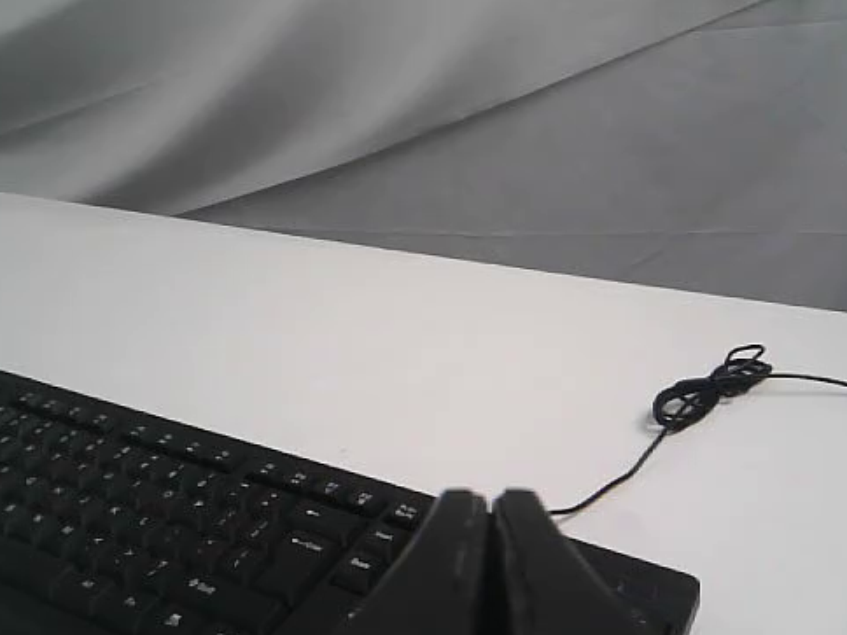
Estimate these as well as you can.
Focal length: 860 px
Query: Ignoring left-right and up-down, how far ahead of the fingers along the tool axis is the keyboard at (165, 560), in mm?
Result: It's 217 mm.
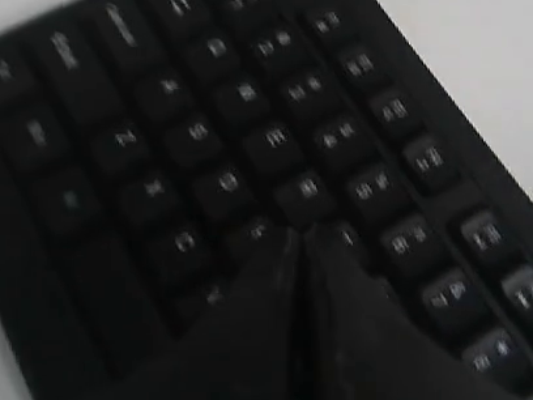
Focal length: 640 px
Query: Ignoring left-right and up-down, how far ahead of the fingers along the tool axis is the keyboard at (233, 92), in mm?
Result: It's 87 mm.
